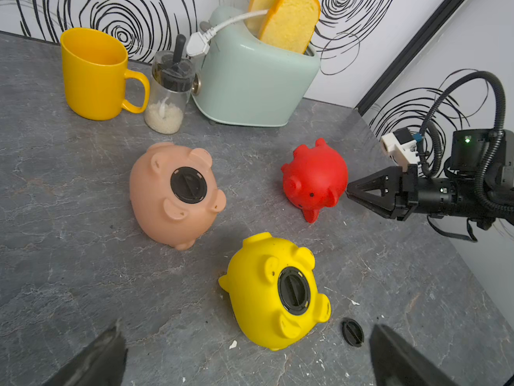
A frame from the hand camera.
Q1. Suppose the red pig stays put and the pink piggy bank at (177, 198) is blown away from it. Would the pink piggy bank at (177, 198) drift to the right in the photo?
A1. no

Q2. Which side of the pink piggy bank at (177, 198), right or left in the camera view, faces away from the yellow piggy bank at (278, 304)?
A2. left

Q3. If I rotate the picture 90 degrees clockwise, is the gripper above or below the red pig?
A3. above

